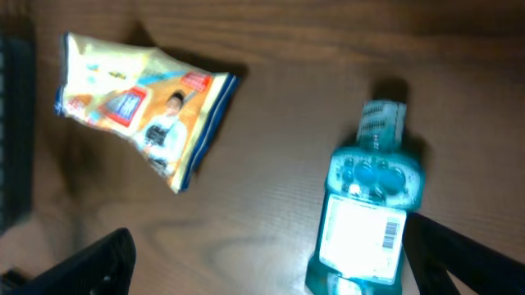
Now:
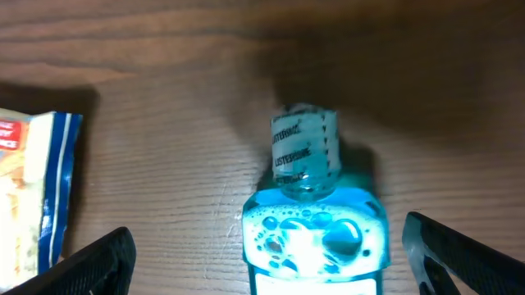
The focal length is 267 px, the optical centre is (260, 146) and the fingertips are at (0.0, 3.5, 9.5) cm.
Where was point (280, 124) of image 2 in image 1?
[369, 104]
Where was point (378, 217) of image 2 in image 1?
[418, 171]
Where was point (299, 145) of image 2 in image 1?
[379, 118]
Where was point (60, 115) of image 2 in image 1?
[230, 75]
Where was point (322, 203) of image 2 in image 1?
[386, 156]
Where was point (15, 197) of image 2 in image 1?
[193, 120]
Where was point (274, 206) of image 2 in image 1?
[354, 151]
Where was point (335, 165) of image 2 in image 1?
[398, 137]
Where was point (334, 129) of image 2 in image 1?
[403, 116]
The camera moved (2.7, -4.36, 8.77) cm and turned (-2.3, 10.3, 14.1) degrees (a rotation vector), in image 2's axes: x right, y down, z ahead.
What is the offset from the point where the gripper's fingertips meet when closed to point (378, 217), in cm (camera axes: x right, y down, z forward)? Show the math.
Match in image 1: (418, 171)
Lens distortion: small
Without the rotation = (418, 171) rotated by (2.3, -10.3, -14.1) degrees = (359, 128)
Shift in y = 128 - 217 = -89 px
Pixels from centre = 128 - 146 = -18 px
Depth = (focal length * move down - pixels from centre * move ahead) / shift = (267 * (-4.36) - (-18) * 8.77) / (-89) = (-1164.12 - (-157.86)) / (-89) = -1006.26 / (-89) = 11.3 cm
Right of the camera = (x - centre x) * depth / focal length = (378 - 260) * 11.3 / 267 = 5.0 cm
Down from the camera = (y - centre y) * depth / focal length = (217 - 146) * 11.3 / 267 = 3.0 cm
From the fingertips = (right, down, depth) - fingertips = (5.0, 3.0, 11.3) - (0.0, 3.5, 9.5) = (5.0, -0.5, 1.8) cm
Between the fingers? no
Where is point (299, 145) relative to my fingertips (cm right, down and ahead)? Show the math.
Match in image 1: (379, 118)
Lens distortion: small
Without the rotation = (379, 118) rotated by (2.3, -10.3, -14.1) degrees = (315, 88)
Shift in y = 88 - 145 = -57 px
Pixels from centre = 88 - 146 = -58 px
Depth = (focal length * move down - pixels from centre * move ahead) / shift = (267 * (-4.36) - (-58) * 8.77) / (-57) = (-1164.12 - (-508.66)) / (-57) = -655.46 / (-57) = 11.5 cm
Right of the camera = (x - centre x) * depth / focal length = (299 - 260) * 11.5 / 267 = 1.7 cm
Down from the camera = (y - centre y) * depth / focal length = (145 - 146) * 11.5 / 267 = 0.0 cm
From the fingertips = (right, down, depth) - fingertips = (1.7, 0.0, 11.5) - (0.0, 3.5, 9.5) = (1.7, -3.5, 2.0) cm
Between the fingers? no
